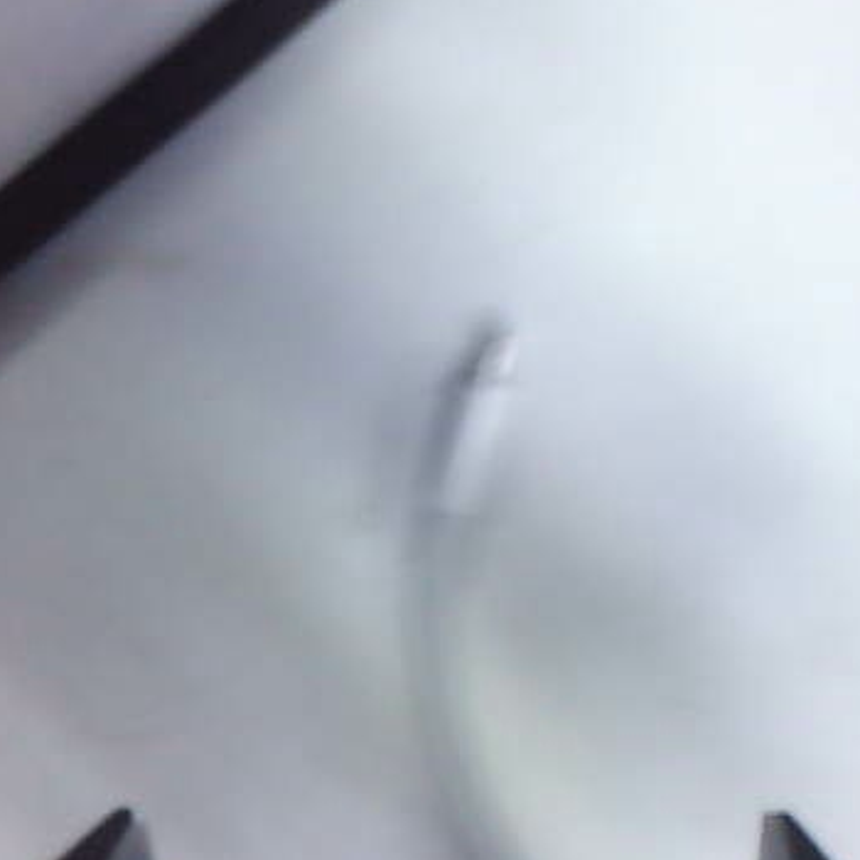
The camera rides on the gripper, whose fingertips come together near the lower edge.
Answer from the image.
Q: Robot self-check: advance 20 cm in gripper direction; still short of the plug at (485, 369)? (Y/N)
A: N
